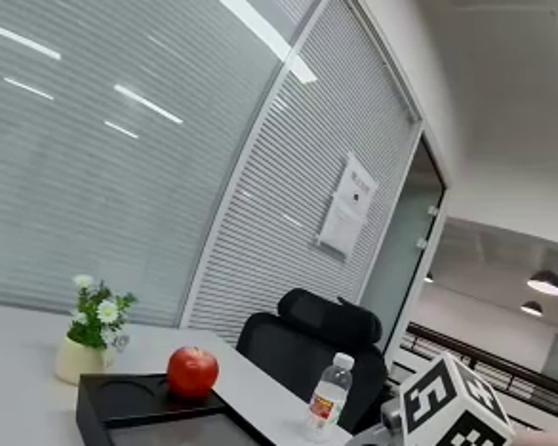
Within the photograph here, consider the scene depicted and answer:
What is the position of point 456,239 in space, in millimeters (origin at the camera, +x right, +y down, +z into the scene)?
(2541, 123, 3735)

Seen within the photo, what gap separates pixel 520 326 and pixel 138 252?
4560 millimetres

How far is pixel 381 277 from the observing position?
8.095 feet

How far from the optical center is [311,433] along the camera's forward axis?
0.462 meters

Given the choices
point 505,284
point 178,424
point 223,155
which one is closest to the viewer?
point 178,424

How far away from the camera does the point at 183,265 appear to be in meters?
0.975

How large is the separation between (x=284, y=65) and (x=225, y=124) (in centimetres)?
34.9

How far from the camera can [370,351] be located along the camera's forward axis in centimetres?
85.6

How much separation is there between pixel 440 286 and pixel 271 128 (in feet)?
13.025

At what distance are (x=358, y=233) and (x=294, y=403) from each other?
3.721ft

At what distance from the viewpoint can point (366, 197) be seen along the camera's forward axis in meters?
1.587

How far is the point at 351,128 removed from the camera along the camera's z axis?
1447mm

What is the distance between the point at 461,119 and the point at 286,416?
290.4 cm

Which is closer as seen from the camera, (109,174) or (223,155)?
(109,174)

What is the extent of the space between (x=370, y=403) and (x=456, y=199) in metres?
2.552

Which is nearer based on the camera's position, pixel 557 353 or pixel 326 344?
pixel 326 344

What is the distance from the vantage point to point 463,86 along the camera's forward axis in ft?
7.696

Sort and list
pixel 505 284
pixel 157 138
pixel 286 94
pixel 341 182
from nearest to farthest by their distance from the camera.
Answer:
pixel 157 138
pixel 286 94
pixel 341 182
pixel 505 284

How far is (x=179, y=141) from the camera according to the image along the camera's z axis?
922 mm

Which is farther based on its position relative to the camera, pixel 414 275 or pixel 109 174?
pixel 414 275

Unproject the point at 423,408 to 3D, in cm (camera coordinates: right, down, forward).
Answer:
(10.8, 13.6, 16.7)

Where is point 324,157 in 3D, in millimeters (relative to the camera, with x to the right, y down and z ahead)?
(204, -308, 1353)

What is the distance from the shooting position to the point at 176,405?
0.353m
